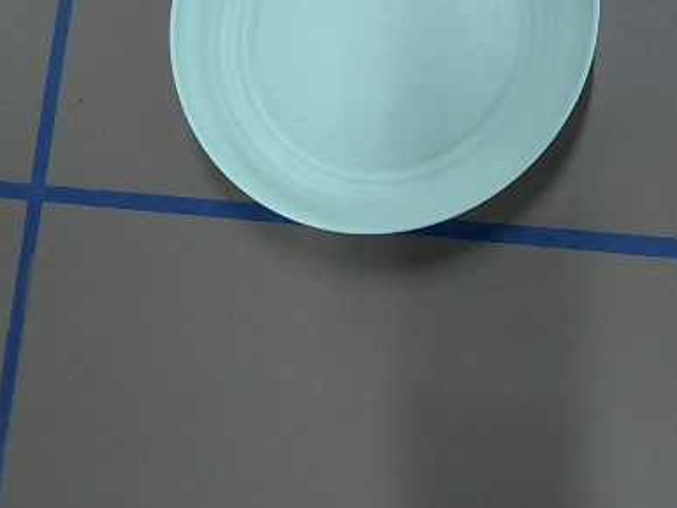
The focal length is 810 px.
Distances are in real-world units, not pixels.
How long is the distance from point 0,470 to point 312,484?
0.624ft

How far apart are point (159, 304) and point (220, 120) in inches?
4.41

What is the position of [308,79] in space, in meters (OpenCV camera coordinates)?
(-0.017, -0.097, 0.447)

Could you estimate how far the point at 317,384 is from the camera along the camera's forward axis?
0.444 meters

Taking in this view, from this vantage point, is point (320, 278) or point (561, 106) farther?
point (320, 278)

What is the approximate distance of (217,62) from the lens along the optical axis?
452mm

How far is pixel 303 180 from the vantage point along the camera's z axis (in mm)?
438

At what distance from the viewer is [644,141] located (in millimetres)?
401

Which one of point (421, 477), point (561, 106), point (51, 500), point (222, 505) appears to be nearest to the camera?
point (561, 106)

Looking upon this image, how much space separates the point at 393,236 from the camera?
43.6 cm

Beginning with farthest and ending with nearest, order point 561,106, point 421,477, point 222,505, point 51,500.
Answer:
point 51,500, point 222,505, point 421,477, point 561,106

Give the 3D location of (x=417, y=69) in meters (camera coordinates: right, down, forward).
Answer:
(0.043, -0.100, 0.431)

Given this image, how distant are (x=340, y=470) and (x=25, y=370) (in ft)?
0.651

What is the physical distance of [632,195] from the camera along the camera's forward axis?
0.402 meters

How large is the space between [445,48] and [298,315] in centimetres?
16.6

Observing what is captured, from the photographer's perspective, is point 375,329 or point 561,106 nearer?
point 561,106

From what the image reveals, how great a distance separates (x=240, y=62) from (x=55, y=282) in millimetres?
171

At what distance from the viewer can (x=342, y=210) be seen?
0.425 m

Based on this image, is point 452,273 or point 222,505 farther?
point 222,505

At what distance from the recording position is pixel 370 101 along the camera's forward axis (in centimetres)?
43.7

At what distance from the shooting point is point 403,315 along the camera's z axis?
433 millimetres

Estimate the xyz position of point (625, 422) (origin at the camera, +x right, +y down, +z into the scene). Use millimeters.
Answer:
(141, 83, 399)

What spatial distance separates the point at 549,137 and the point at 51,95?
0.302 meters
